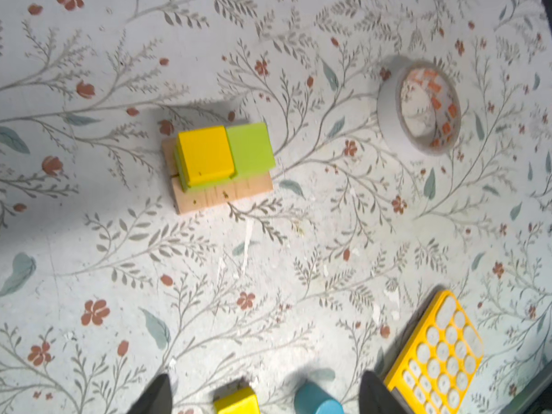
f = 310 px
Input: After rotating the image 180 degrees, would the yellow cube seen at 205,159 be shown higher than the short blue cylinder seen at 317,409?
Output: no
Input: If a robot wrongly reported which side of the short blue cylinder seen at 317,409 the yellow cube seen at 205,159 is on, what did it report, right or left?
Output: right
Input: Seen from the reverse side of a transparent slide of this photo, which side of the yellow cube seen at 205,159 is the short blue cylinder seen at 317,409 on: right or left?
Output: left
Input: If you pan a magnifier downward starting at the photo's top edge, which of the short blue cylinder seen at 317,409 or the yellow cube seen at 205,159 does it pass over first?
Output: the yellow cube
